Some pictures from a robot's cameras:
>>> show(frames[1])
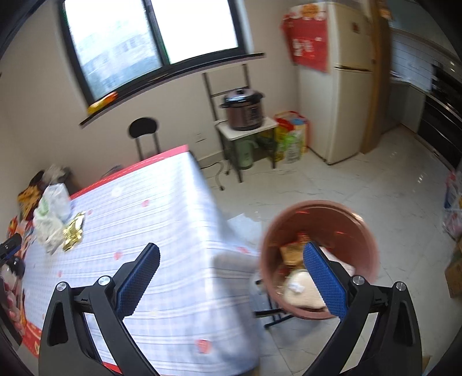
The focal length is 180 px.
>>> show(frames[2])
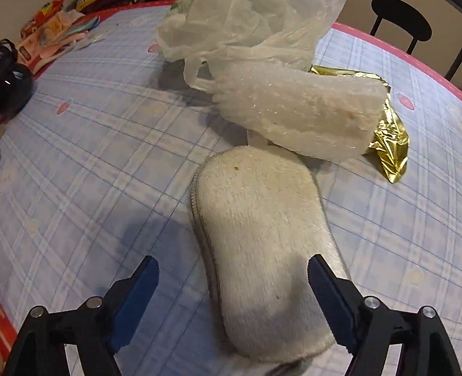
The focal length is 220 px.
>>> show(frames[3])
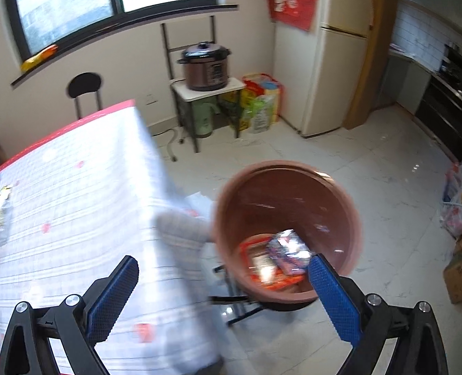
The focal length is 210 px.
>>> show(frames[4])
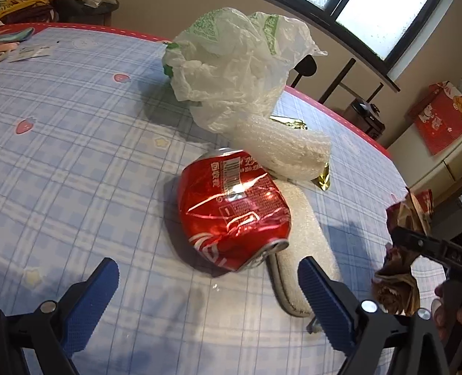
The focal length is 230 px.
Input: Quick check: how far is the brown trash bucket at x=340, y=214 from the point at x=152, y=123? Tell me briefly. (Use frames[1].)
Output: roughly 99.7 cm
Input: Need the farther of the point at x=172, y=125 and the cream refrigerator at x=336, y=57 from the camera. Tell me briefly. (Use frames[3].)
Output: The point at x=172, y=125, it's more distant.
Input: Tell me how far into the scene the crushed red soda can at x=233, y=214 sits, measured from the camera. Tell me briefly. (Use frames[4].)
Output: It's 18.3 cm away.
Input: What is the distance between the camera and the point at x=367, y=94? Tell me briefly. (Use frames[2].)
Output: The depth is 11.3 cm.
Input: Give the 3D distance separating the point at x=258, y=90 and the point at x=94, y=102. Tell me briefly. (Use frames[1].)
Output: approx 137.2 cm
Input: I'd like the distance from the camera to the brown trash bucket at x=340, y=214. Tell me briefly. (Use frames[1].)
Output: The camera is 33.7 cm from the brown trash bucket at x=340, y=214.
